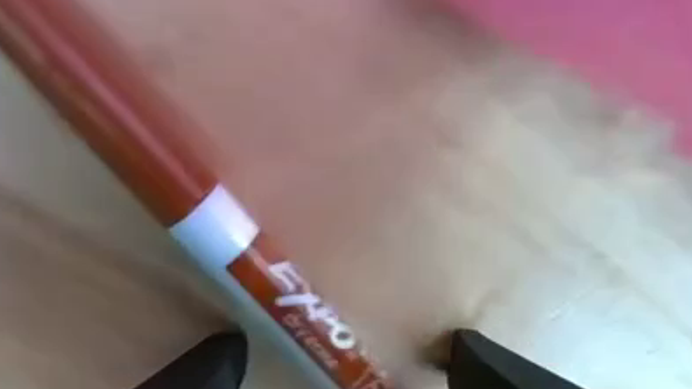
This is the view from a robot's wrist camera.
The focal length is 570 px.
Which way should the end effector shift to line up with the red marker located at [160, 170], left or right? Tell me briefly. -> With the gripper as reference, the red marker located at [160, 170] sits to the left.
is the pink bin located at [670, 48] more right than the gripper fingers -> Yes.
